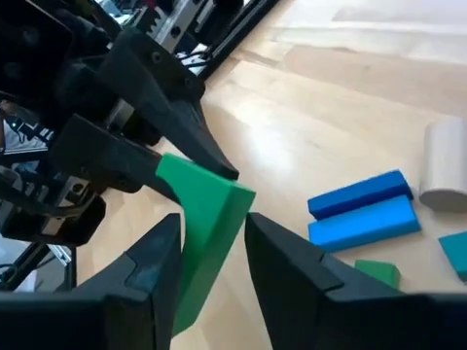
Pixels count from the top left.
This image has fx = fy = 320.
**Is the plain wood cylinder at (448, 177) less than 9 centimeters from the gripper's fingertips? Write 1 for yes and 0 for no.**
0

